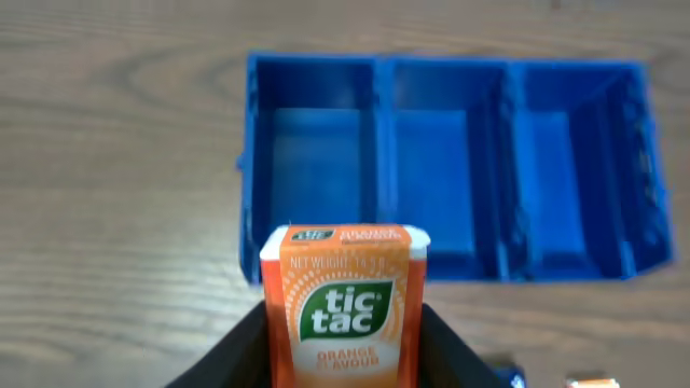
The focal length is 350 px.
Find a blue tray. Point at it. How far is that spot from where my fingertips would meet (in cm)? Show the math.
Where the fingertips would meet: pixel (338, 324), depth ≈ 9.6 cm
Blue tray: pixel (492, 152), depth ≈ 28.5 cm
Ahead = object depth - fingertip depth = 28.5 - 9.6 = 18.9 cm
Right of the fingertips ≈ 12.6 cm
Down from the fingertips ≈ -7.1 cm
Total distance = √(ahead² + right² + down²) = √(18.9² + 12.6² + (-7.1)²) = 23.8 cm
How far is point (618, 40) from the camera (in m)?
0.368
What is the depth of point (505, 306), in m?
0.309
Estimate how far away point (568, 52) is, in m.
0.362
